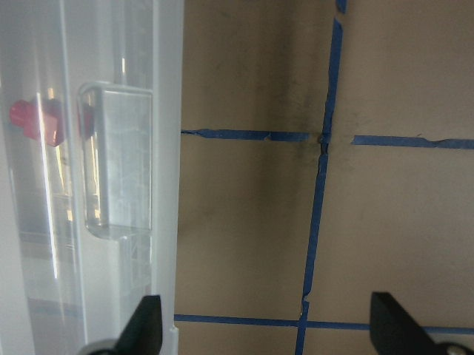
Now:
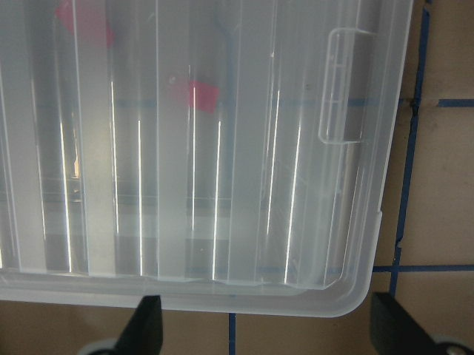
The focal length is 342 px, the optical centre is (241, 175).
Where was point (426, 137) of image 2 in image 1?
[339, 180]
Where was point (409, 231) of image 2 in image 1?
[318, 284]
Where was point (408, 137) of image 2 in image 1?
[315, 179]
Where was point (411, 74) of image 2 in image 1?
[319, 103]
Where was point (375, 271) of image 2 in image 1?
[278, 325]
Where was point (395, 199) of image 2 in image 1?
[301, 249]
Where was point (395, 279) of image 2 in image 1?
[303, 336]
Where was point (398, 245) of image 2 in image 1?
[306, 299]
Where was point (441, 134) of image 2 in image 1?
[356, 178]
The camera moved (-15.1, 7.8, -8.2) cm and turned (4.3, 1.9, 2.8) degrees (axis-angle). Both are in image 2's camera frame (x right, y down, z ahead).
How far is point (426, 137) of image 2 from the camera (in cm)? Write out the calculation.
In image 1: (339, 180)
Lens distortion: small
Without the rotation = (339, 180) rotated by (-4.3, -1.9, -2.8) degrees = (328, 201)
Parallax in x = 328 - 426 = -98 px
Pixels from centre = 328 - 241 = 87 px
Depth = (focal length * move right - pixels from centre * move ahead) / parallax = (342 * (-15.1) - 87 * (-8.2)) / (-98) = (-5164.2 - (-713.4)) / (-98) = -4450.8 / (-98) = 45.4 cm
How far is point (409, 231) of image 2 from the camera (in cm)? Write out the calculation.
In image 1: (318, 284)
Lens distortion: small
Without the rotation = (318, 284) rotated by (-4.3, -1.9, -2.8) degrees = (314, 308)
Parallax in x = 314 - 409 = -95 px
Pixels from centre = 314 - 241 = 73 px
Depth = (focal length * move right - pixels from centre * move ahead) / parallax = (342 * (-15.1) - 73 * (-8.2)) / (-95) = (-5164.2 - (-598.6)) / (-95) = -4565.6 / (-95) = 48.1 cm
